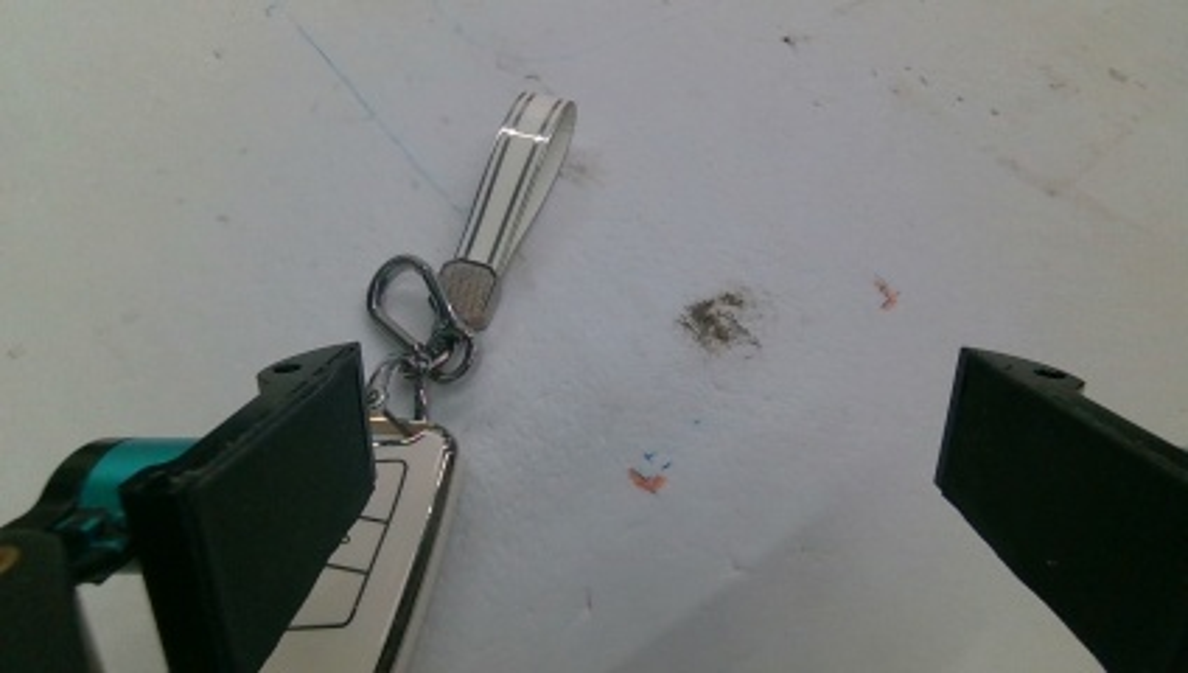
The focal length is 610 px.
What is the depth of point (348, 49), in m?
0.24
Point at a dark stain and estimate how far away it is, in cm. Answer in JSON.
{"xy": [710, 318], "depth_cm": 17.9}
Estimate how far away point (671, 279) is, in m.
0.19
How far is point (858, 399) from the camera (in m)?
0.17
